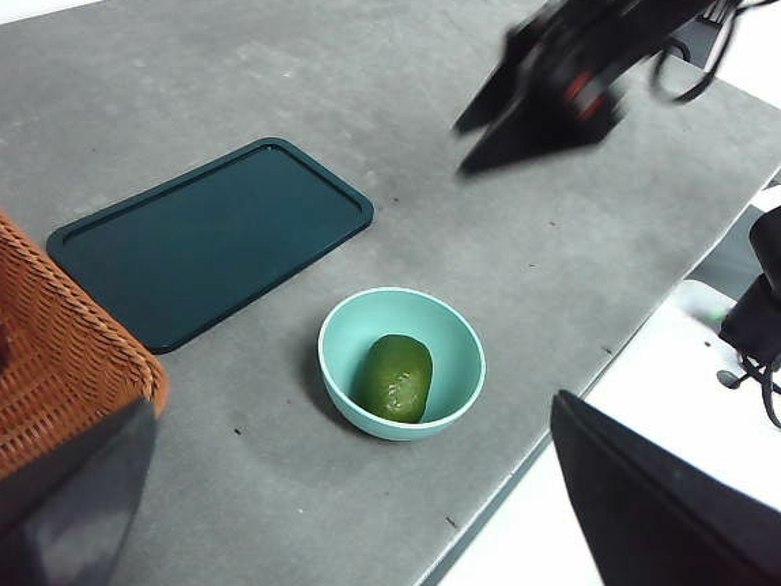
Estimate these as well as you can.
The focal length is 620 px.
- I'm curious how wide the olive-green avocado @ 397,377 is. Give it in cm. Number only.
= 5
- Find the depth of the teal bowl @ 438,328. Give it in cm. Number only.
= 48
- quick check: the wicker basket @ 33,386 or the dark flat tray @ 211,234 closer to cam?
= wicker basket
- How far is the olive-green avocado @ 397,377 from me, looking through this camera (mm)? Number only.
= 429
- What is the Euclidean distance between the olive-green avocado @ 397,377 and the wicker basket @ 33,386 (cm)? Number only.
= 25
